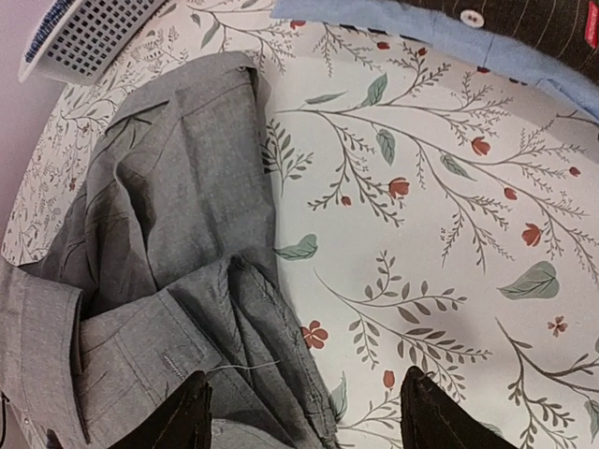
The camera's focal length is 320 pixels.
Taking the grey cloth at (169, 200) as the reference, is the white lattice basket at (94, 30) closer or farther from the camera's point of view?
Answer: farther
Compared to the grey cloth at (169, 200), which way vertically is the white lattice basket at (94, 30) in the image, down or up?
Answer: up
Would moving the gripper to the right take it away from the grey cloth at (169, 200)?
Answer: Yes.
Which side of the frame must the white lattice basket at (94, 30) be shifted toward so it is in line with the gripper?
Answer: right
